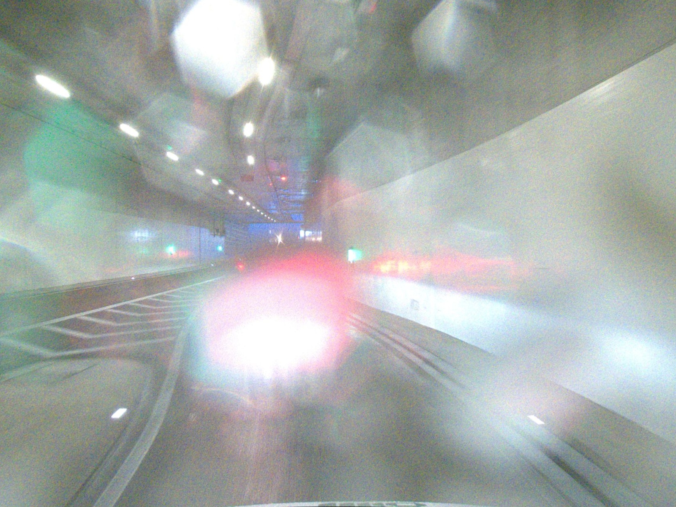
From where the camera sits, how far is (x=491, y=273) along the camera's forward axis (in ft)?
33.3

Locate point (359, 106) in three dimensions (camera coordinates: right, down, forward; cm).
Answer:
(58, -370, 1805)

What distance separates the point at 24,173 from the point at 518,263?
19.3 metres

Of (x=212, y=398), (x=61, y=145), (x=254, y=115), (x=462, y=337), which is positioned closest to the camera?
(x=212, y=398)

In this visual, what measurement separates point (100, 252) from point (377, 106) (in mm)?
18081

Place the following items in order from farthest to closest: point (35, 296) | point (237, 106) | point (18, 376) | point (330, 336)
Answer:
point (35, 296)
point (237, 106)
point (330, 336)
point (18, 376)

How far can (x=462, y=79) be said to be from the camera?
11358mm

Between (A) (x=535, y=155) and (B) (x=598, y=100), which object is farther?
(A) (x=535, y=155)

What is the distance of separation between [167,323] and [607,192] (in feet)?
33.5

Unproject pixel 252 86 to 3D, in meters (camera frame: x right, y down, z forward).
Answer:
(-1.94, -3.60, 15.45)

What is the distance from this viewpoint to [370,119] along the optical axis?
1843 centimetres

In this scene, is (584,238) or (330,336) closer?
(584,238)

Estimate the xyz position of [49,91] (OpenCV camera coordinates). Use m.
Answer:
(-6.70, -3.58, 15.83)

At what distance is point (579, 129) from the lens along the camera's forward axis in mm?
7185

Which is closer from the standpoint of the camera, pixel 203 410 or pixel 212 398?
pixel 203 410

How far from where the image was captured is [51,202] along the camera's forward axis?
2538cm

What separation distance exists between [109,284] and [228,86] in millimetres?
16592

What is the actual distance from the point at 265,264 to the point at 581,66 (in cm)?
1576

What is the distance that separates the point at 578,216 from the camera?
23.9 ft

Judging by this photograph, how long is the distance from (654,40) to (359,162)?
1435 centimetres

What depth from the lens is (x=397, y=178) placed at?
1583cm

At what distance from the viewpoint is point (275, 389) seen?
7.74 m

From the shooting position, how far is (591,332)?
6.98 m
